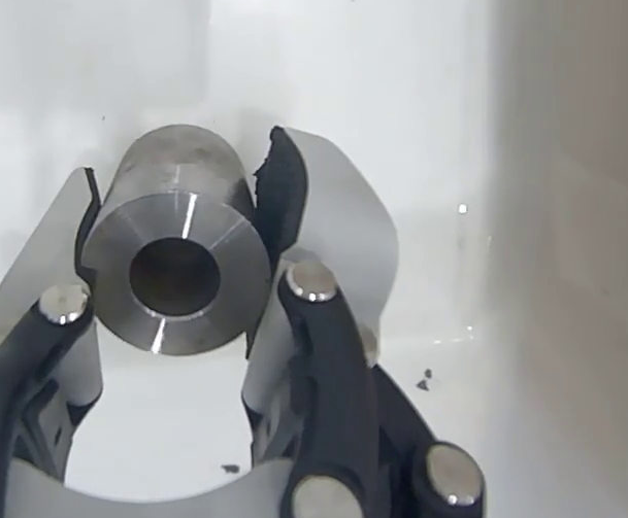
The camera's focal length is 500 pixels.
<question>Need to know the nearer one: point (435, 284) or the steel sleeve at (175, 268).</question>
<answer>steel sleeve at (175, 268)</answer>
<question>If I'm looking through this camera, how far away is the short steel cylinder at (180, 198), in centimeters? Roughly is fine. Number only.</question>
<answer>9</answer>
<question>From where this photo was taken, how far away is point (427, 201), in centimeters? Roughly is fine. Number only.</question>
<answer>16</answer>
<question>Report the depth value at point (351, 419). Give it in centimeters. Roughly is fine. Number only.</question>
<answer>8</answer>
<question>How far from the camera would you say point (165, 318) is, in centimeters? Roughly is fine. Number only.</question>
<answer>10</answer>
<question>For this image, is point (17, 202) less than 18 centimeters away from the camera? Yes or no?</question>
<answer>yes</answer>
